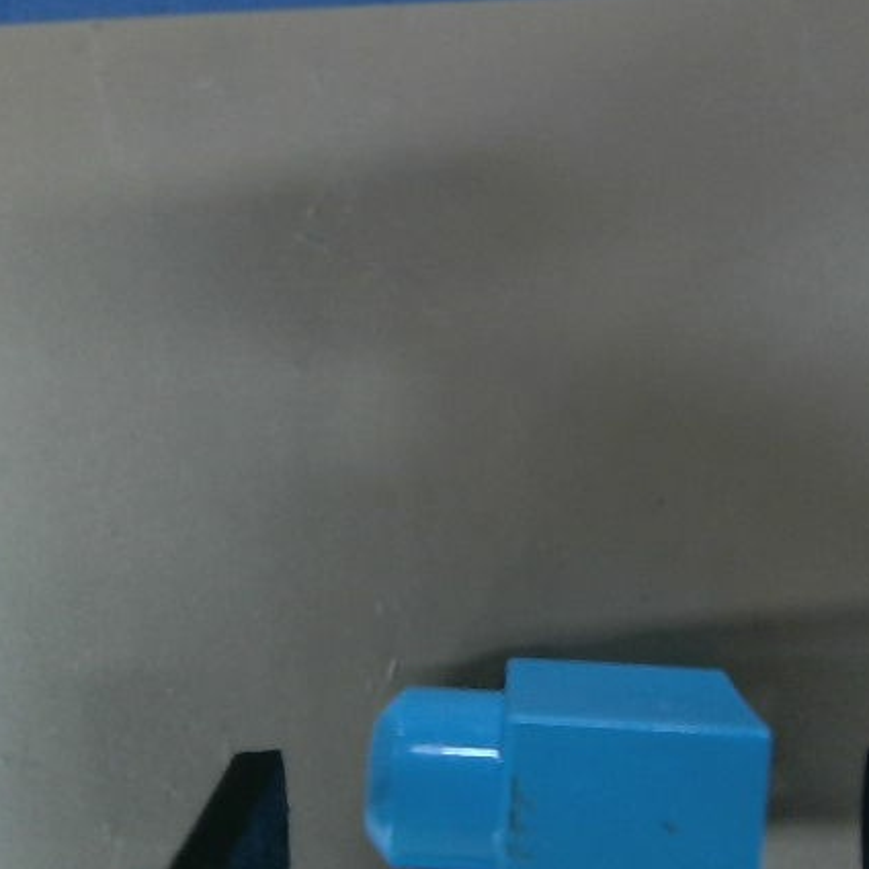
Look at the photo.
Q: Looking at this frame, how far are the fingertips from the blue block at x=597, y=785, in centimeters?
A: 2.7 centimeters
